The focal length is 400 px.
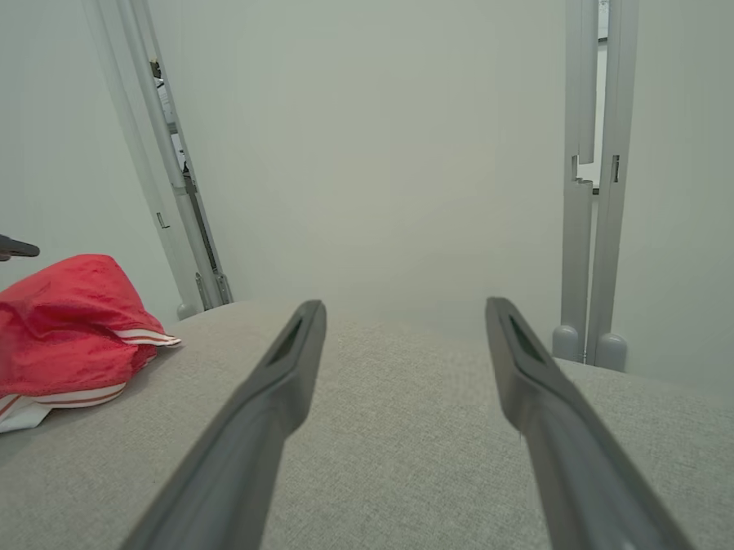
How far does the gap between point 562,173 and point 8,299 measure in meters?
0.651

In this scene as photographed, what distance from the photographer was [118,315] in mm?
413

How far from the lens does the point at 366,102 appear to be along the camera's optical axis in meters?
0.722

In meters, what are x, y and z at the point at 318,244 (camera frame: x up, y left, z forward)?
(0.071, 0.109, 0.939)

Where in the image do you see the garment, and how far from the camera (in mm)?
[46,330], 389 mm

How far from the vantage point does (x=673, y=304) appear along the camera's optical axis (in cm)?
51.3

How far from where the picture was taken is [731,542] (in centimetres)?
17.2

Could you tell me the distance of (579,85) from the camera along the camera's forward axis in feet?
1.650

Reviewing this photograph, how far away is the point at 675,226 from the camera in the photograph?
48.3cm

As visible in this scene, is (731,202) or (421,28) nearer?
(731,202)

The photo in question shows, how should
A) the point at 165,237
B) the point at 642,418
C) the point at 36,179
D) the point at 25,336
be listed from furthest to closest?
the point at 165,237, the point at 36,179, the point at 25,336, the point at 642,418

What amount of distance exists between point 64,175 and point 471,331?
830 millimetres

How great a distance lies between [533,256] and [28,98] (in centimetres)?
92.2

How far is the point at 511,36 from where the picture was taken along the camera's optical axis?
20.99 inches

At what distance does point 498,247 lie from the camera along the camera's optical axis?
65.5 cm

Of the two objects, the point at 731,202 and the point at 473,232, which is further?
the point at 473,232

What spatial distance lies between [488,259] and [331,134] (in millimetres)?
393

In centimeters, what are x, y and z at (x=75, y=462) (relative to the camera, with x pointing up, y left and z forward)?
(-14.3, 22.2, 31.2)
